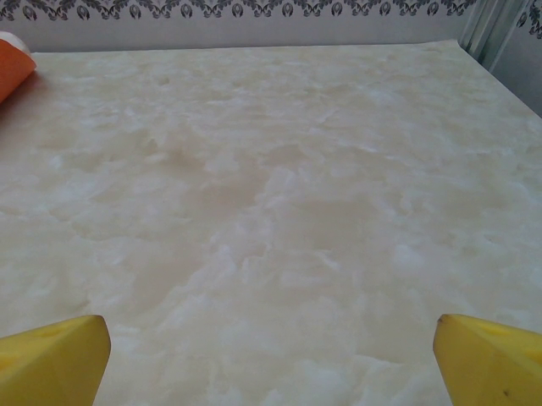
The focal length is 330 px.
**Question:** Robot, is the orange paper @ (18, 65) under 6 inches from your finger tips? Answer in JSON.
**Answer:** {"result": false}

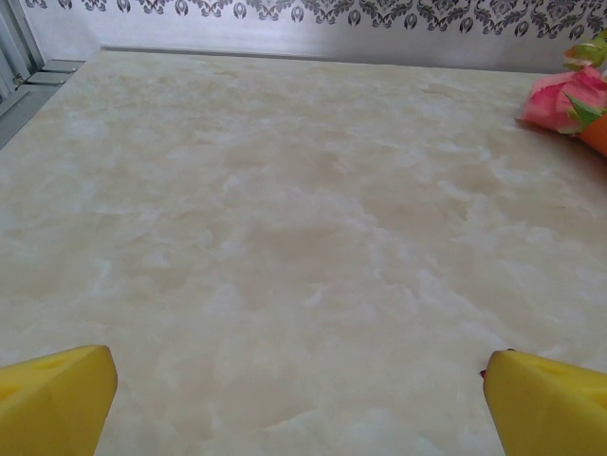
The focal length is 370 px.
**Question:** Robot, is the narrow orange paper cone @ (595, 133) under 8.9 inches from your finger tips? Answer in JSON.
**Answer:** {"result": false}

